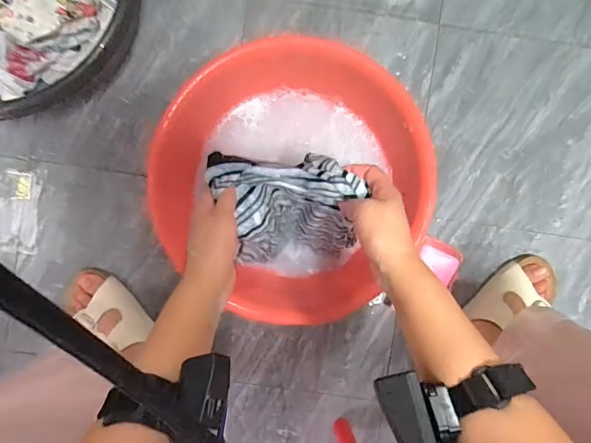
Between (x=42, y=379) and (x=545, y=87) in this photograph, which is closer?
(x=42, y=379)

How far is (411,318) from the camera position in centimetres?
34.3

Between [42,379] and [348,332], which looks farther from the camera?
[348,332]

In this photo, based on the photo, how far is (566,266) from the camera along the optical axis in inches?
26.74

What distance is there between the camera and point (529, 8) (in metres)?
0.657

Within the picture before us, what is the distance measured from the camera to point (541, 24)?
25.90 inches

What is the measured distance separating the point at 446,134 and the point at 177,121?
41.1cm

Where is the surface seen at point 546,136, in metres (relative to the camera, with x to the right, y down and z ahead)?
(0.403, -0.136, 0.671)

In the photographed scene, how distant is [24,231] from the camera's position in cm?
69.0

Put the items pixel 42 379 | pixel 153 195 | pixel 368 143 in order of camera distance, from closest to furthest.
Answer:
pixel 42 379 → pixel 153 195 → pixel 368 143

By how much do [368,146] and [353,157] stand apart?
0.027 metres

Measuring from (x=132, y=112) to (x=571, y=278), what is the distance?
76.2 centimetres

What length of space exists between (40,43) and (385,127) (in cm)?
49.0

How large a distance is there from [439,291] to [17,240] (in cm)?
68.0

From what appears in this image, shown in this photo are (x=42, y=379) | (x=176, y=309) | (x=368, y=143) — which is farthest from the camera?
(x=368, y=143)

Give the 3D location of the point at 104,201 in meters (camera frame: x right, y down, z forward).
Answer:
(-0.312, -0.033, 0.681)

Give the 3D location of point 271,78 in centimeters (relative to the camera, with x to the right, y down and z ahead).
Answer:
(-3.2, -19.4, 56.5)

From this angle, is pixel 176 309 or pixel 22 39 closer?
pixel 176 309

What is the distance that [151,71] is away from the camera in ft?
2.175

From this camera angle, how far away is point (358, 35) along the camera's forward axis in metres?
0.651

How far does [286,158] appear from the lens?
61.5cm

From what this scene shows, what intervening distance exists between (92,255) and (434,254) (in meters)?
0.545

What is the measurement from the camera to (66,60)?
62.4cm
